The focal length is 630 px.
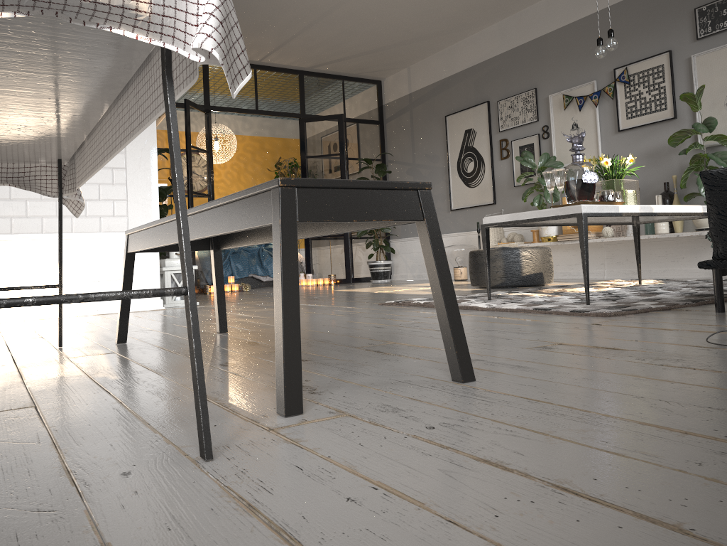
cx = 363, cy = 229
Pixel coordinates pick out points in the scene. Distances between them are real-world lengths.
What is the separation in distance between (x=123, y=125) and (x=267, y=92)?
23.1 feet

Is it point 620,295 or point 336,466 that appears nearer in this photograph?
point 336,466

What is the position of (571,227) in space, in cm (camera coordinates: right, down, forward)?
(206, -3, 625)

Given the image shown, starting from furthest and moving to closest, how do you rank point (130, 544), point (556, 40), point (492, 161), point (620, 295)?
1. point (492, 161)
2. point (556, 40)
3. point (620, 295)
4. point (130, 544)

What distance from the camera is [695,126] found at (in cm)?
497

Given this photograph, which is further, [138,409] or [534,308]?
[534,308]

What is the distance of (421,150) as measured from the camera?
8.65 metres

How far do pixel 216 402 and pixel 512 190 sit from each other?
246 inches

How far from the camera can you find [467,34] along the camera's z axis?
7693 mm

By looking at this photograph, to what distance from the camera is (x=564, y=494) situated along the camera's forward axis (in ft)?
2.37

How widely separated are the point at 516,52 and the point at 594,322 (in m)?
5.28

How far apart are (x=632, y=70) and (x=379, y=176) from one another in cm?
422

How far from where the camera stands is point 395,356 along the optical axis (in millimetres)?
1845

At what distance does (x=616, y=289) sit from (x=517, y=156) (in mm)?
2709

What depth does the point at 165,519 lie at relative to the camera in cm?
71

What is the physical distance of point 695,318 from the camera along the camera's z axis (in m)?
2.42

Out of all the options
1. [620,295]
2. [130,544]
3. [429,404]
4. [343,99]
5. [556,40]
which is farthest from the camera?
[343,99]

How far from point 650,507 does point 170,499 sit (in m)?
0.55

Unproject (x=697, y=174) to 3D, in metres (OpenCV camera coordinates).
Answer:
(2.66, -0.44, 5.00)

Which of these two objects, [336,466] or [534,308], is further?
[534,308]

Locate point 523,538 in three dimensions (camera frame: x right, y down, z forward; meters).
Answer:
(0.16, 0.30, 0.62)

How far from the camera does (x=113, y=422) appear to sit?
46.8 inches

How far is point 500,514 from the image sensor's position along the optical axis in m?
0.68
